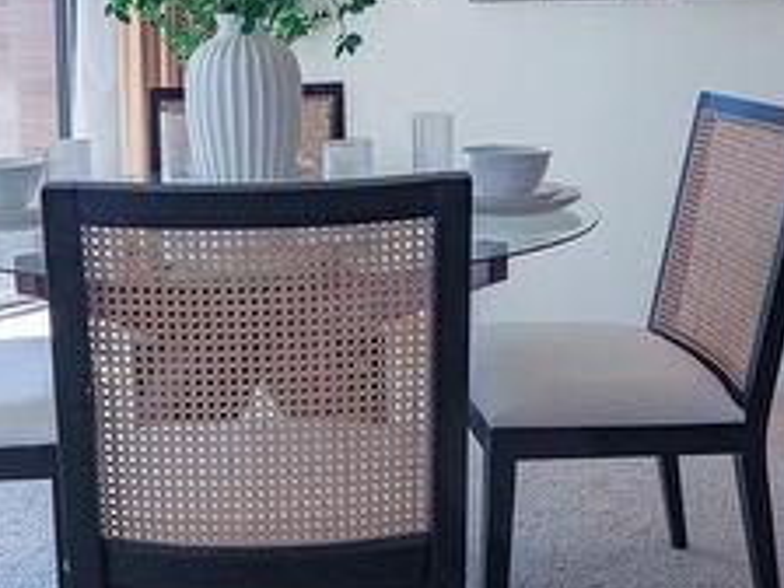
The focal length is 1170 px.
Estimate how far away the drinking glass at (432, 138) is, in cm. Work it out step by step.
Endpoints: (432, 112), (432, 171)
Real size ≈ 12.2 cm
Size in the image = 171 - 112 = 59 px
Distance = focal length · real size / size in the image = 1170 · 12.2 / 59 = 241.9 cm
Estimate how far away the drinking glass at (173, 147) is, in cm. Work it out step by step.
Endpoints: (173, 116), (175, 181)
Real size ≈ 14.1 cm
Size in the image = √((175 - 173)² + (181 - 116)²) = 65 px
Distance = focal length · real size / size in the image = 1170 · 14.1 / 65 = 253.8 cm
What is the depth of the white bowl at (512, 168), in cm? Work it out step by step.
Endpoints: (465, 159), (550, 159)
Real size ≈ 15.4 cm
Size in the image = 550 - 465 = 85 px
Distance = focal length · real size / size in the image = 1170 · 15.4 / 85 = 212.0 cm
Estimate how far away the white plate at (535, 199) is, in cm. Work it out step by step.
Endpoints: (473, 210), (580, 192)
Real size ≈ 19.1 cm
Size in the image = √((580 - 473)² + (210 - 192)²) = 109 px
Distance = focal length · real size / size in the image = 1170 · 19.1 / 109 = 205.0 cm
